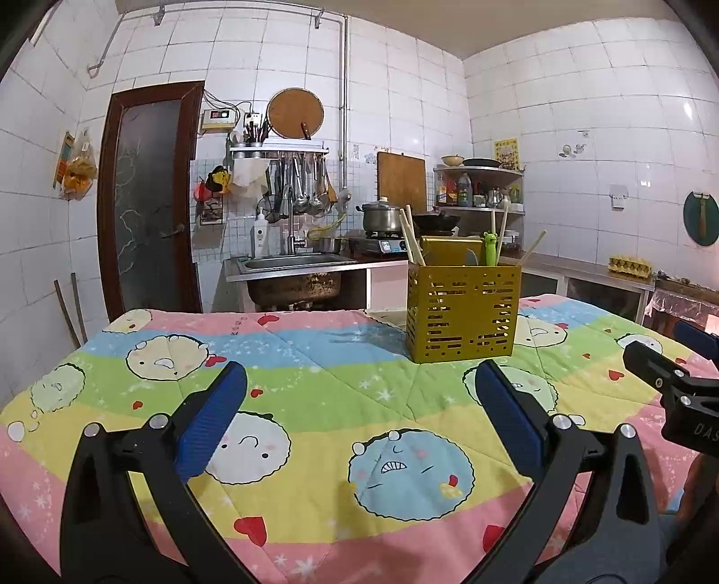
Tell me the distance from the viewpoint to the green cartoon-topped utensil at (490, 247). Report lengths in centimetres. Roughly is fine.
39 centimetres
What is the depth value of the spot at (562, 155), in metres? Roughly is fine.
1.47 metres
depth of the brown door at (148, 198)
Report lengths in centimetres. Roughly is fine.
119 centimetres
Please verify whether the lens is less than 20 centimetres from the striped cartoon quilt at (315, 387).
no
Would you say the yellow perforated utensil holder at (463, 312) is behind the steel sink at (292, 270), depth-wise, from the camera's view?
no
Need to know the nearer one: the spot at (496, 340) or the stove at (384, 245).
the spot at (496, 340)
